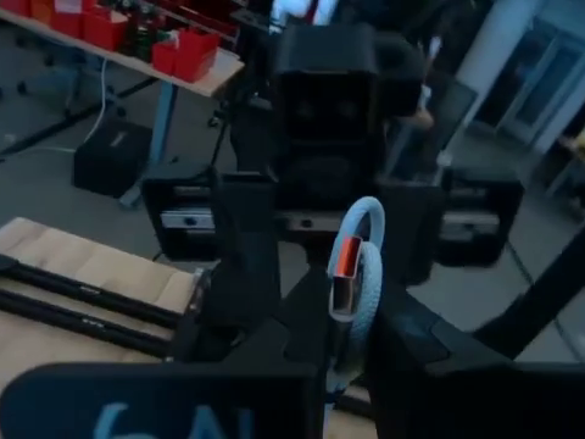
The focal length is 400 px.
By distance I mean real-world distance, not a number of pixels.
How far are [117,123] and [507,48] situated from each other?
4719 millimetres

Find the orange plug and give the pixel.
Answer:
(343,271)

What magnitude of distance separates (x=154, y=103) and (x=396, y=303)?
3.509 metres

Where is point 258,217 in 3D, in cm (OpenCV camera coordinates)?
(-1.5, -0.1, 18.6)

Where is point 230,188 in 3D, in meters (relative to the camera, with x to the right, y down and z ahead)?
(-0.029, -0.014, 0.186)

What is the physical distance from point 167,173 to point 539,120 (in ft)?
20.968

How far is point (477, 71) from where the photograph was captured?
4.999 meters

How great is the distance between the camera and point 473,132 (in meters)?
5.674

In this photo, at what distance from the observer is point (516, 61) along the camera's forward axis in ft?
17.025

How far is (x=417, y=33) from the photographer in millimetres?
222

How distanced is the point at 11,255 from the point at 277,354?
28.29 inches

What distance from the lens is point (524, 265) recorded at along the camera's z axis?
3262 millimetres

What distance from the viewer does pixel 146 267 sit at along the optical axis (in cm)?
70.9

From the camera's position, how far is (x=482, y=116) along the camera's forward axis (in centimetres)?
563.1

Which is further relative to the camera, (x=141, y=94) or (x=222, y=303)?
(x=141, y=94)

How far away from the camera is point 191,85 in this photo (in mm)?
1759

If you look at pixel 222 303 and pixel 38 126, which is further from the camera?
pixel 38 126

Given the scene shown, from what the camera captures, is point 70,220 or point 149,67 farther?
point 70,220
